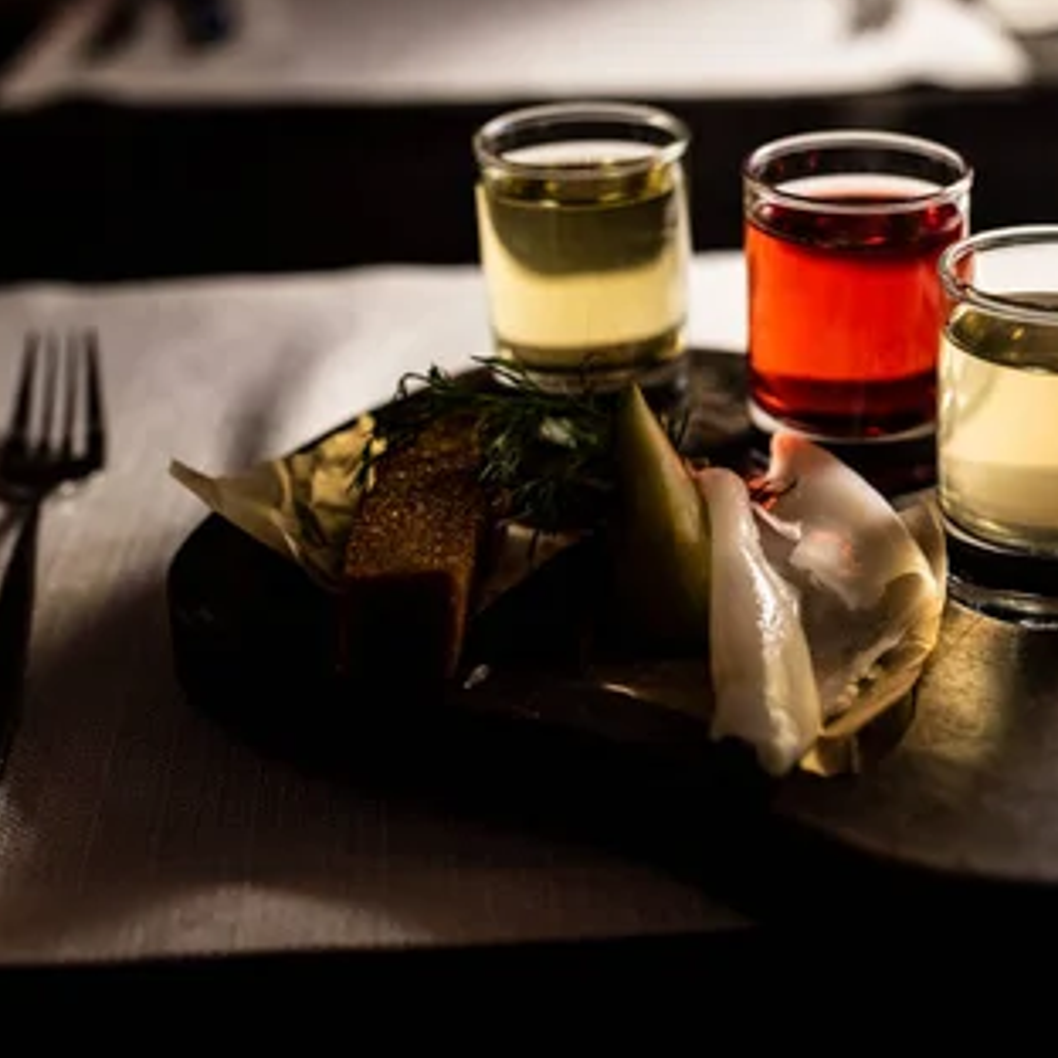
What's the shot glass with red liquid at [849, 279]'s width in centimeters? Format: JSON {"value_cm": 4.0}
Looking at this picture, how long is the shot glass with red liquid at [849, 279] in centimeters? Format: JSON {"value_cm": 6.4}
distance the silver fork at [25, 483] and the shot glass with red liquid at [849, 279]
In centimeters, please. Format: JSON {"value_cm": 18.8}
